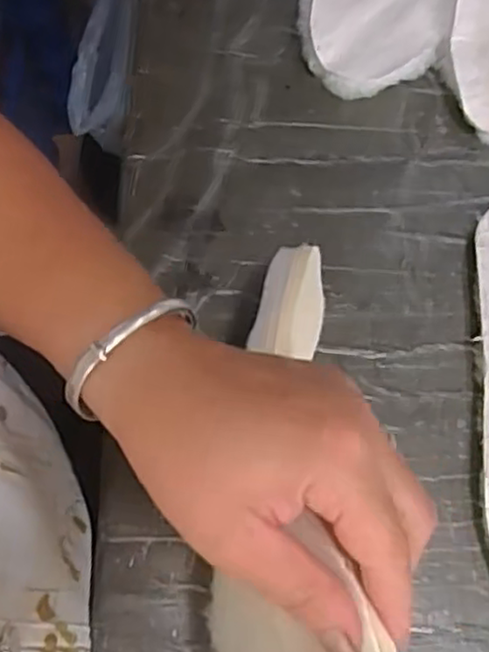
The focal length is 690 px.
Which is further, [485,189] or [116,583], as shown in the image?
[485,189]

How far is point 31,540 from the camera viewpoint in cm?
27.6

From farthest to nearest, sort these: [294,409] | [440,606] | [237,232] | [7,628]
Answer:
[237,232] → [440,606] → [7,628] → [294,409]

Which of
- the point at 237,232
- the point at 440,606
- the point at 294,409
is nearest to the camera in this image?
the point at 294,409

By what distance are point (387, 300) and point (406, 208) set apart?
67 mm

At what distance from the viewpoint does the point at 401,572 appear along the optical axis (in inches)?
9.06

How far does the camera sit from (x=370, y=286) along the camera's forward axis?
0.419 metres

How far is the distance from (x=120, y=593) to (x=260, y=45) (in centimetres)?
36.0

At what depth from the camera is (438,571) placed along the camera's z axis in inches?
14.33

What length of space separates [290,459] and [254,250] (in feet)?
0.733

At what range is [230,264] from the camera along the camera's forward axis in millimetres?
420

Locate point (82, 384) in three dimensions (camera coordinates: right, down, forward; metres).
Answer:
(-0.058, 0.020, 0.248)

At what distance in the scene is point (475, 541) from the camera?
370mm

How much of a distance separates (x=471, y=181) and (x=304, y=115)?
0.119 m

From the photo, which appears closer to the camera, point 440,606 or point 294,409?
point 294,409

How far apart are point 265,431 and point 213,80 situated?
316 mm

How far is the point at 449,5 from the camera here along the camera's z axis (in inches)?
18.69

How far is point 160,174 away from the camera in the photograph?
438 millimetres

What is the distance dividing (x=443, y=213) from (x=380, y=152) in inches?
2.34

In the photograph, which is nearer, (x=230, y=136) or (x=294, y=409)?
(x=294, y=409)

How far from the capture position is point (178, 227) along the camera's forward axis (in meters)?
0.426

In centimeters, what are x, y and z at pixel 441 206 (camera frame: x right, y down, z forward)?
(12.7, -7.7, 44.0)

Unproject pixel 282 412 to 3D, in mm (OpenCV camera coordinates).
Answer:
(12, 27, 223)
